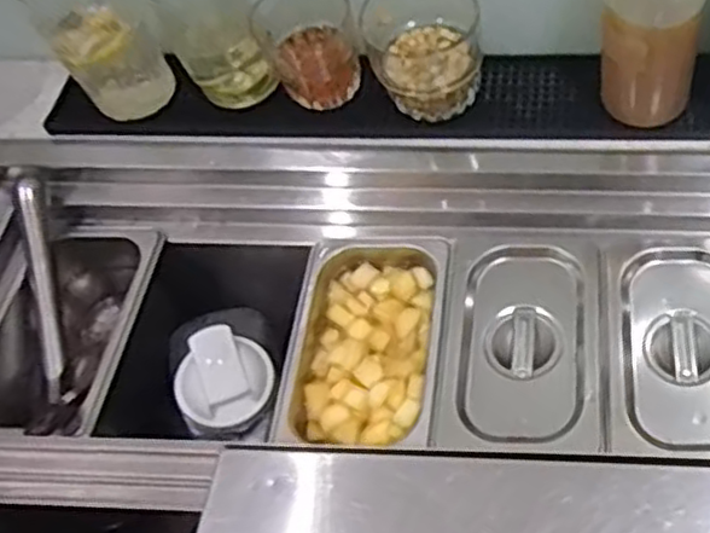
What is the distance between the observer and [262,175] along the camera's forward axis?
0.639 meters

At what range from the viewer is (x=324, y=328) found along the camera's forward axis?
1.952 feet

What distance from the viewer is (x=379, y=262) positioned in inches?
24.08

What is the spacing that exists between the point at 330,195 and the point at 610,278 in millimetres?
227

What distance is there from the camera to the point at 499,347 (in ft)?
1.772

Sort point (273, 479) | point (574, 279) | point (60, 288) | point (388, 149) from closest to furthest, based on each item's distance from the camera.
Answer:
point (273, 479) → point (574, 279) → point (388, 149) → point (60, 288)

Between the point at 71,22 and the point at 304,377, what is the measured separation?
0.299m

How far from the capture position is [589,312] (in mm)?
530

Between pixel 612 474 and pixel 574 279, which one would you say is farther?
pixel 574 279

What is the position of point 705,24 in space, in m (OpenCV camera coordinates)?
(0.240, -0.167, 0.503)

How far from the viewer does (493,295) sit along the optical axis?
21.89 inches

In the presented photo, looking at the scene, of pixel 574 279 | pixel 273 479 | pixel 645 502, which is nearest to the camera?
pixel 645 502

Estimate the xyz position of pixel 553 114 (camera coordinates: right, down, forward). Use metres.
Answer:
(0.149, -0.115, 0.580)

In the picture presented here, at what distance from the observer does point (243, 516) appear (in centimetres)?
47.5

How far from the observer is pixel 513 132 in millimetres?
591

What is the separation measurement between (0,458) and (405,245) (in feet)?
0.924

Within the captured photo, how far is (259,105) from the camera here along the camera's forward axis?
63.6cm

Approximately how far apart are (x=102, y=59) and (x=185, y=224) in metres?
0.131

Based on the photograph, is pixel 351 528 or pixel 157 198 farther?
pixel 157 198

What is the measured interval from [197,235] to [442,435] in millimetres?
255

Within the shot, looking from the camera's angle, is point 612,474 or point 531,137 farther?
point 531,137

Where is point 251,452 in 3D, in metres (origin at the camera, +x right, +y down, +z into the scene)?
(-0.054, 0.105, 0.490)

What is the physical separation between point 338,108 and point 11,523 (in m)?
0.422
